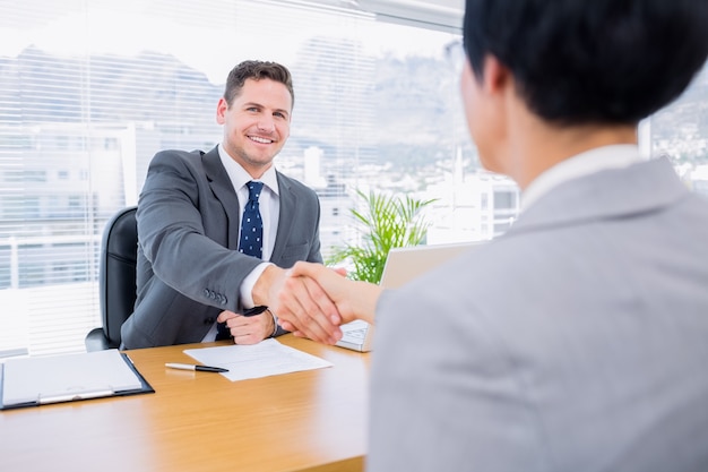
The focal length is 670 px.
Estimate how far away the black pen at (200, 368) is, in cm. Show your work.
Opposite edges: (165, 365), (228, 370)
Real size across the line of sight ≈ 15.9 cm
Size in the image = √((228 − 165)² + (370 − 365)²) = 63 px
Depth = focal length × real size / size in the image = 670 × 15.9 / 63 = 169.1 cm
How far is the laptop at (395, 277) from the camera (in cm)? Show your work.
Opposite edges: (345, 348), (455, 243)
Real size across the line of sight ≈ 40.2 cm
Size in the image = √((455 − 345)² + (348 − 243)²) = 152 px
Depth = focal length × real size / size in the image = 670 × 40.2 / 152 = 177.2 cm
